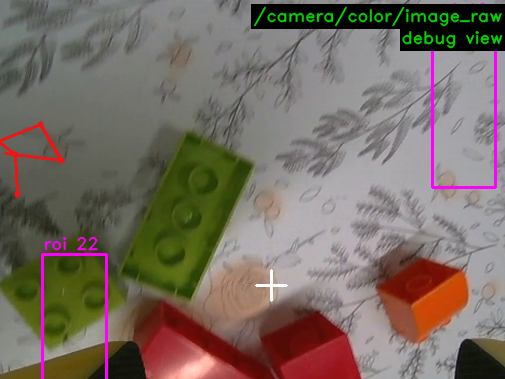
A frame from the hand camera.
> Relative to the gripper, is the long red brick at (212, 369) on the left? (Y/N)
Y
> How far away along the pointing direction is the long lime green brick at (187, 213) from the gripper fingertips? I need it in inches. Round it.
The long lime green brick at (187, 213) is 3 inches ahead.
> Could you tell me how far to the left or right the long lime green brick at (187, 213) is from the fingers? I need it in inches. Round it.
Approximately 2 inches to the left.
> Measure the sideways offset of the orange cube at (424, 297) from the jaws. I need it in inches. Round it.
From here, 2 inches to the right.
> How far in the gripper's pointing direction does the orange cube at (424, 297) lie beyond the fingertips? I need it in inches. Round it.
Looks like 3 inches.
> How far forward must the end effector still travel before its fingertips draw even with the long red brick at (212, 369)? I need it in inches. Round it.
Approx. 2 inches.
